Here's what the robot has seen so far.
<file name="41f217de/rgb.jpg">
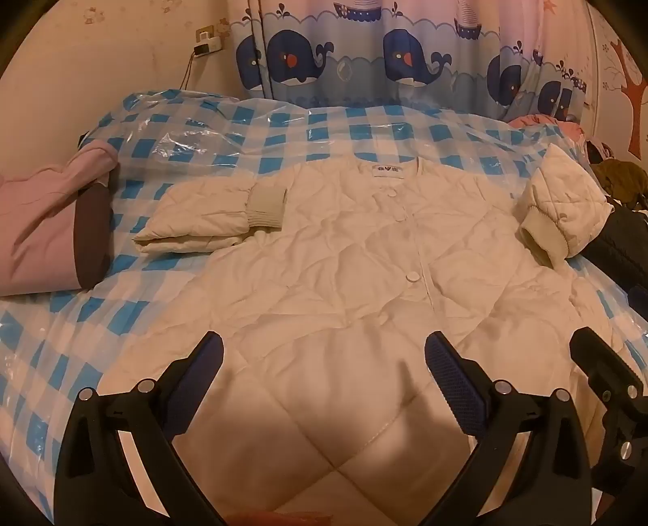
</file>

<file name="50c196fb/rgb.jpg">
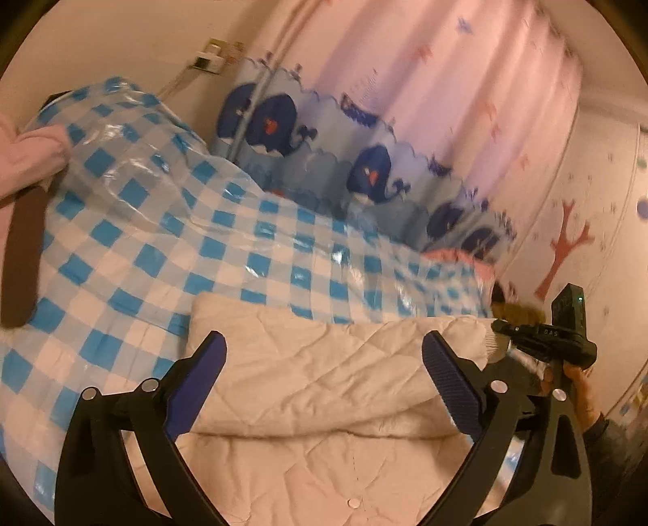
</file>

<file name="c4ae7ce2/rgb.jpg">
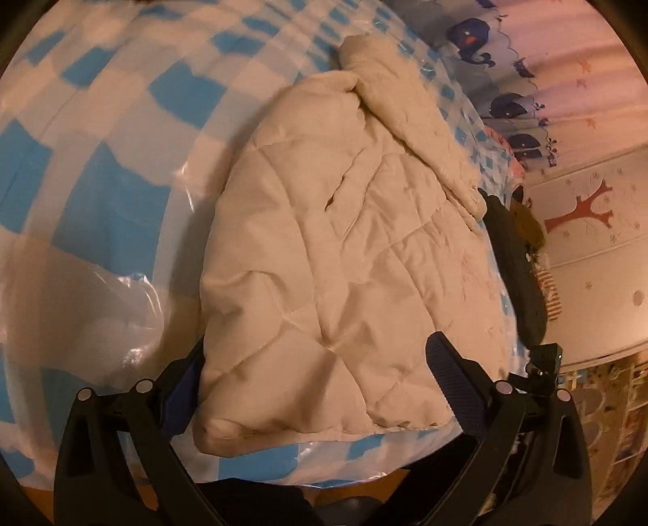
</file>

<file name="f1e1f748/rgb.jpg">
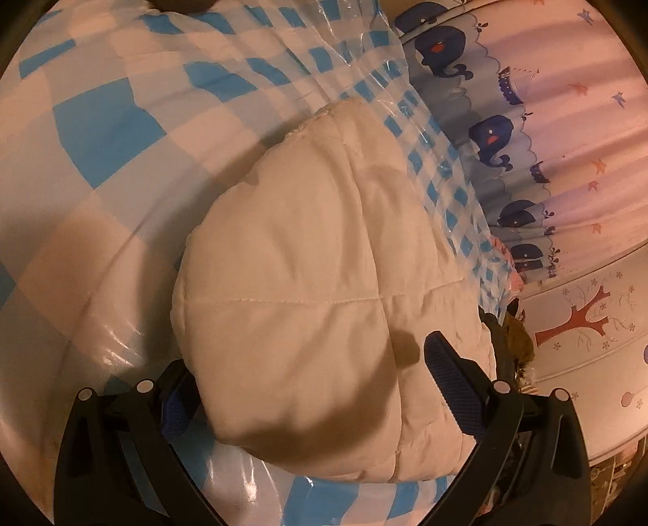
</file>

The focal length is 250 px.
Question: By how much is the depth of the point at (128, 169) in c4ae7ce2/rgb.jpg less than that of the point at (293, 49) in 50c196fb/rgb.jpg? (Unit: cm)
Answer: 51.7cm

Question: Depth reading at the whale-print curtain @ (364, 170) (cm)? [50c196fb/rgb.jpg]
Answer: 83.6cm

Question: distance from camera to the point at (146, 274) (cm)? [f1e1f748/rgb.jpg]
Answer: 8.4cm

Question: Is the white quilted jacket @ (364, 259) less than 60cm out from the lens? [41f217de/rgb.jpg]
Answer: yes

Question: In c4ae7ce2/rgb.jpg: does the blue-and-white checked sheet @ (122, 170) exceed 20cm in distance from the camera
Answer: no

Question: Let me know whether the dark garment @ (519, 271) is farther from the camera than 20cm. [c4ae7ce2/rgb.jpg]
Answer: yes

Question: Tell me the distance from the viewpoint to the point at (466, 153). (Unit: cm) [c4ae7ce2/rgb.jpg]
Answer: 69.2cm

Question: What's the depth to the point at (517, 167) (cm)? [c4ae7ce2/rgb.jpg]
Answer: 107.1cm

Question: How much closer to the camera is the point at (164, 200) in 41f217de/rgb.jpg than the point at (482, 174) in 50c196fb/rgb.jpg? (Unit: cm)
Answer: 58.9cm

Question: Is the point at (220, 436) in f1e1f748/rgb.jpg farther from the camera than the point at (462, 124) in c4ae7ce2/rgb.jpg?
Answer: no

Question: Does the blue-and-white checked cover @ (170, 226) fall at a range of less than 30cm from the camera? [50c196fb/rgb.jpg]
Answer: no

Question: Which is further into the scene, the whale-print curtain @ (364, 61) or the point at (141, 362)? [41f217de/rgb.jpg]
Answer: the whale-print curtain @ (364, 61)

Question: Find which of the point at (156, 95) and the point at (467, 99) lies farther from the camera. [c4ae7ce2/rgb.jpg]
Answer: the point at (467, 99)

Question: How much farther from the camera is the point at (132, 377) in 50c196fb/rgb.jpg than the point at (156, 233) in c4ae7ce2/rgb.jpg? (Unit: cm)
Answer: 12.4cm

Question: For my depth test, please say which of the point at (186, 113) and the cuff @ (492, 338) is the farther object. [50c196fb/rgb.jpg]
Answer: the point at (186, 113)

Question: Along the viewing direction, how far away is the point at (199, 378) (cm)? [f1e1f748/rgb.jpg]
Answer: 7.1cm

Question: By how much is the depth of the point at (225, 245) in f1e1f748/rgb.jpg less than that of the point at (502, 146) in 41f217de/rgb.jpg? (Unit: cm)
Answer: 44.6cm

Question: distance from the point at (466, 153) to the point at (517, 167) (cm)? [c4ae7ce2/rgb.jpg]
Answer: 78.0cm

